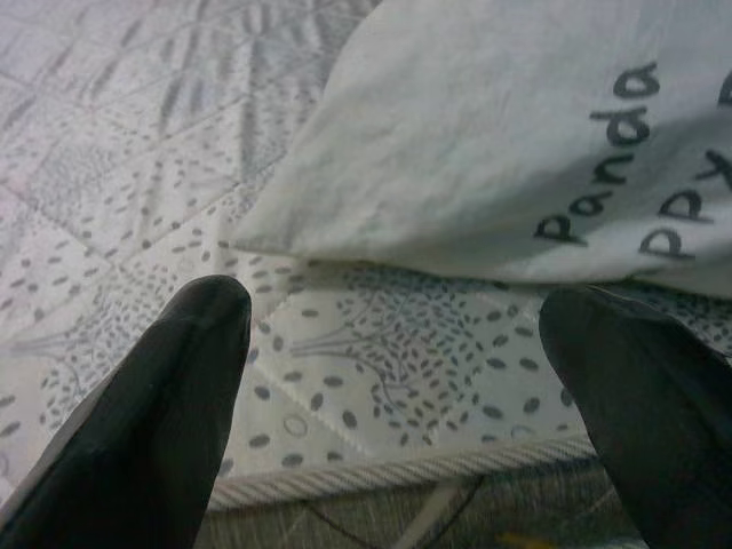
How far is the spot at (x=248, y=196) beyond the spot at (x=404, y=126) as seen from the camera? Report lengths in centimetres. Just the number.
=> 9.6
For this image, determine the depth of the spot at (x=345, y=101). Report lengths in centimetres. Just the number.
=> 22.0
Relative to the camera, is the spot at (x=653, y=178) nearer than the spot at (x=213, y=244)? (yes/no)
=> yes
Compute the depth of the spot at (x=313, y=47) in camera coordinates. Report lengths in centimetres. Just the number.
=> 46.7
